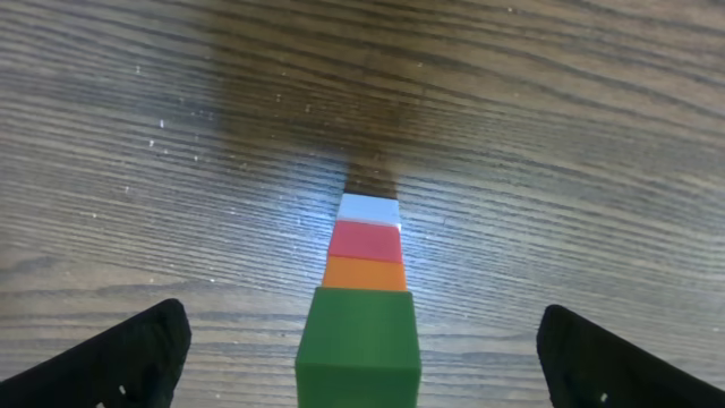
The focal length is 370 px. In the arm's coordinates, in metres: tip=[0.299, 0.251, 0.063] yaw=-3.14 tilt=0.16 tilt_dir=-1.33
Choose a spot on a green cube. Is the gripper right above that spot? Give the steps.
Green cube: at (359, 340)
Where the gripper would land: (361, 321)
Gap right in the picture ≈ -0.001 m
Gap up in the picture ≈ 0.001 m
Picture right, in the arm's axes = (cos(yaw), sin(yaw)) = (cos(-3.14), sin(-3.14)) = (-1.000, -0.002)
Picture up, in the arm's axes = (-sin(yaw), cos(yaw)) = (0.002, -1.000)
Move = gap right × picture right + gap up × picture up = -0.001 × (-1.000, -0.002) + 0.001 × (0.002, -1.000) = (0.001, -0.001) m
Target = tip + move = (0.299, 0.251) + (0.001, -0.001) = (0.300, 0.250) m
Distance to move = √(0.001² + (-0.001)²) = 0.001 m
Lined up (within 0.02 m)? 0.001 < 0.02, so yes
